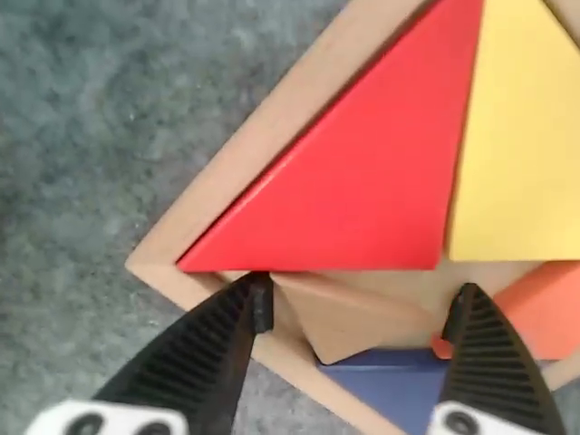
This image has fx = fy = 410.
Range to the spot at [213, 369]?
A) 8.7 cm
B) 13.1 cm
A)
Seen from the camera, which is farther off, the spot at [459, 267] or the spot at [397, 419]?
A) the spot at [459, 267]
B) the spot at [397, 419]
B)
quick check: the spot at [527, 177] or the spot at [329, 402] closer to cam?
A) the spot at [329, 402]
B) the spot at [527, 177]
B)
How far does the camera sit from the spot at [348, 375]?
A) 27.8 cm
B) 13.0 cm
B)
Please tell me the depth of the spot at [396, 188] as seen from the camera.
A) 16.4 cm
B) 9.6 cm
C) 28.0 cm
B)
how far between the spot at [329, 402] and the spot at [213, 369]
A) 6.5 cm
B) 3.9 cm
A)
